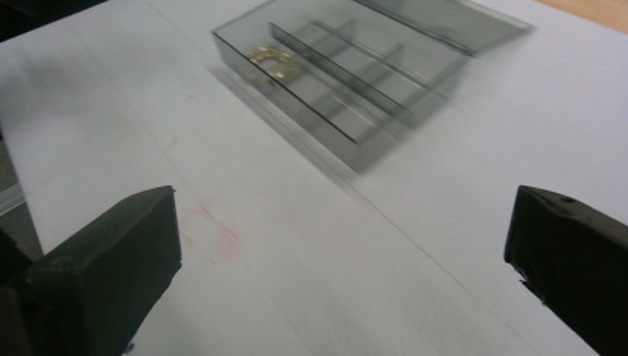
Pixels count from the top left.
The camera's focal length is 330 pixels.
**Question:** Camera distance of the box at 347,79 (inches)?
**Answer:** Around 11.8 in

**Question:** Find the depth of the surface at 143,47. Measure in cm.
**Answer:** Around 36.0 cm

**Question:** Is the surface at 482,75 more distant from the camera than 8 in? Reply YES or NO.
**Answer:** YES

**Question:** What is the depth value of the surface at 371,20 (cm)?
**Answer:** Around 35.3 cm

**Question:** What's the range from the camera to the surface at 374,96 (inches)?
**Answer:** Around 11.2 in

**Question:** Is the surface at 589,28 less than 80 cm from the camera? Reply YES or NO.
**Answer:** YES

